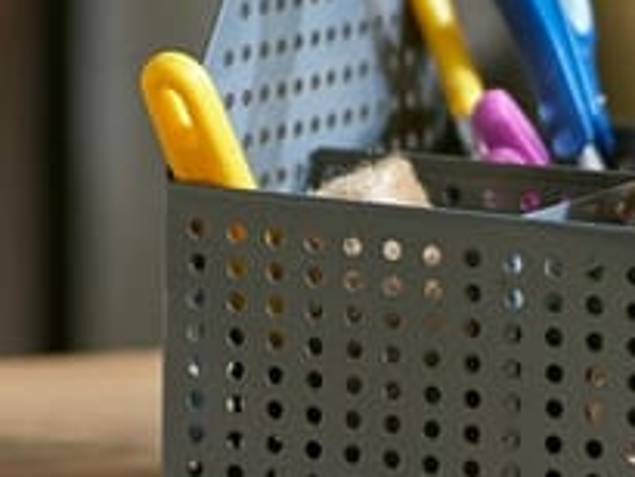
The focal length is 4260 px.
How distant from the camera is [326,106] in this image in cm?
110

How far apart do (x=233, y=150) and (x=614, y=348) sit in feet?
0.35

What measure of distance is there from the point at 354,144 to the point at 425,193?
48mm

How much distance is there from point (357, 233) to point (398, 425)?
0.05 meters

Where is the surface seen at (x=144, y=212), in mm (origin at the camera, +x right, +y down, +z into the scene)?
(-107, -16, 2641)

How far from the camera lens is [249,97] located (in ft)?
3.50

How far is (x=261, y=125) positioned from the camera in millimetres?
1077

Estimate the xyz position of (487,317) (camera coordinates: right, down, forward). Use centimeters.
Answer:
(4, 2, 97)

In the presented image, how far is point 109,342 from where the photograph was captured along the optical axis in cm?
265

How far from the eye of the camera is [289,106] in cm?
109

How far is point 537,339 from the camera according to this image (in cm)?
97

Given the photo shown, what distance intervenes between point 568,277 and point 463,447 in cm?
5

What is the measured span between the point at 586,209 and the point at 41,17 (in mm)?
1600

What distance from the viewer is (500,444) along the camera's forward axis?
0.98 meters

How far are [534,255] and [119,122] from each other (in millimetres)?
1688

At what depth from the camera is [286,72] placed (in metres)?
1.08

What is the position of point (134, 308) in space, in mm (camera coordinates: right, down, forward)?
(-113, 43, 2633)

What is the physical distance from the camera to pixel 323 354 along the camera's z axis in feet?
3.28
